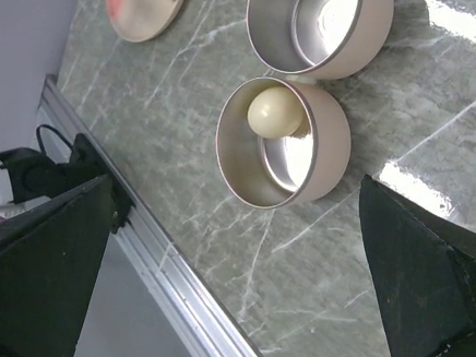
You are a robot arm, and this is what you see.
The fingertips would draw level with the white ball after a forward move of 7.4 inches.
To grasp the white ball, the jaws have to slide right.
